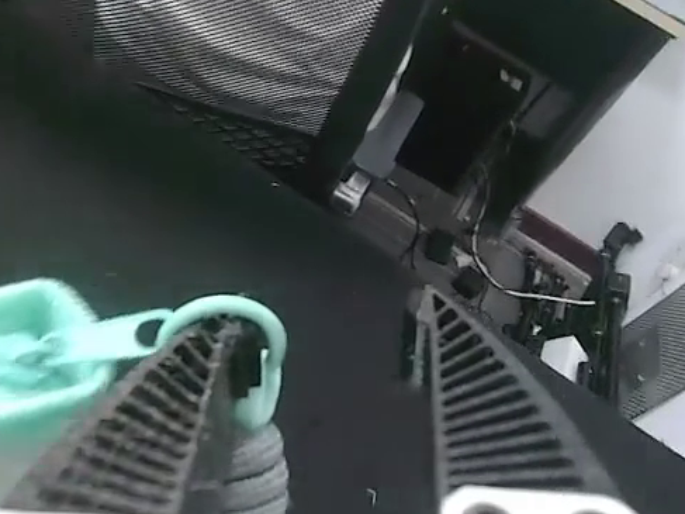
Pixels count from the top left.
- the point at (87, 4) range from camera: 58.0 centimetres.
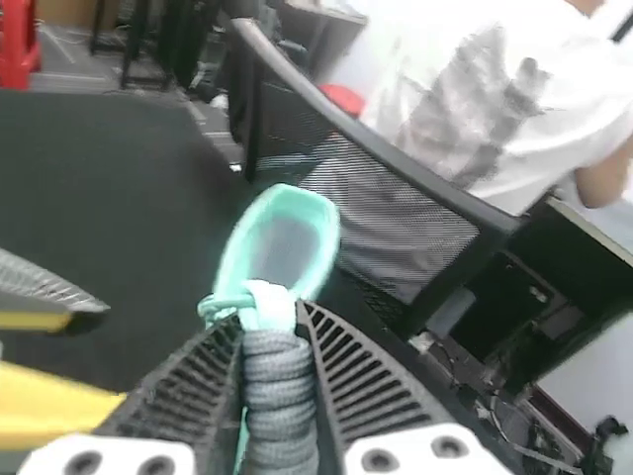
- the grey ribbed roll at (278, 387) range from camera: 10.7 centimetres.
